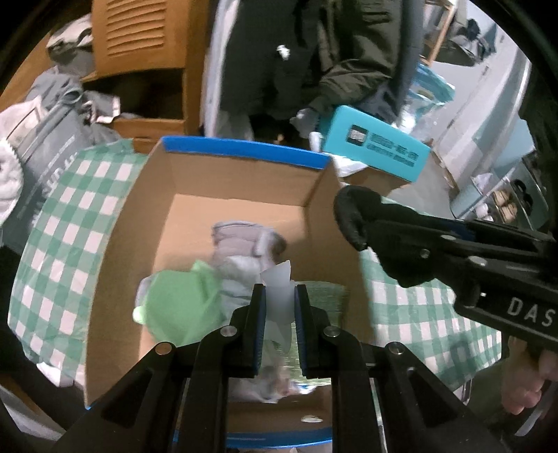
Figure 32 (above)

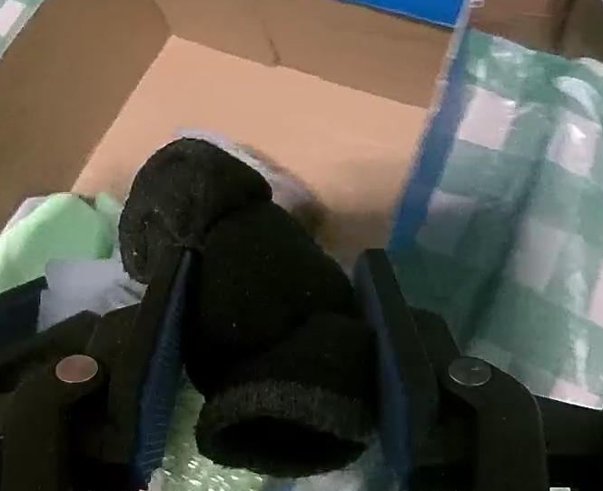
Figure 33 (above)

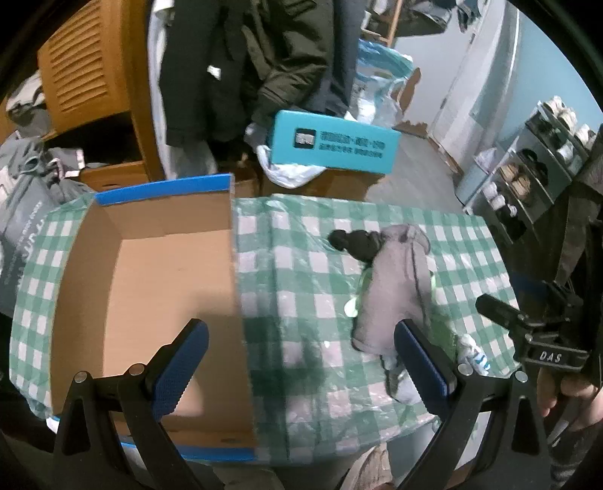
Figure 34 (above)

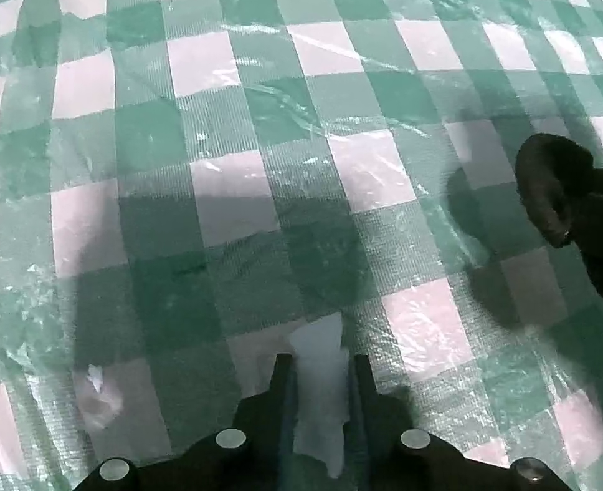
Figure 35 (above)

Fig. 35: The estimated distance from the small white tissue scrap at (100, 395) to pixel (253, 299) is 0.066 m.
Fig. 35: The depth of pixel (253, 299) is 0.134 m.
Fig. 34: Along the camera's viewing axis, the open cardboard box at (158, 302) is 0.282 m out.
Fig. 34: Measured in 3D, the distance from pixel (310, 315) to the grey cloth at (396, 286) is 0.125 m.
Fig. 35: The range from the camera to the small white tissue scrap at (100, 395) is 0.113 m.
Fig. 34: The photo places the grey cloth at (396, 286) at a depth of 0.301 m.
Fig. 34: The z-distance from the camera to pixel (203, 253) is 0.333 m.
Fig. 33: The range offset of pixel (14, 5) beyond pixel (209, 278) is 0.322 m.
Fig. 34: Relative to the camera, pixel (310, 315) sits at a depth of 0.305 m.
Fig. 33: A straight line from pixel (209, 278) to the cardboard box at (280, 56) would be 0.270 m long.
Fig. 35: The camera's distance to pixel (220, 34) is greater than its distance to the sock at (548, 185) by 0.062 m.
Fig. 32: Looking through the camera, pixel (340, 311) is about 0.192 m away.
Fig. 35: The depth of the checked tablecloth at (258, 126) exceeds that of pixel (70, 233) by 0.027 m.
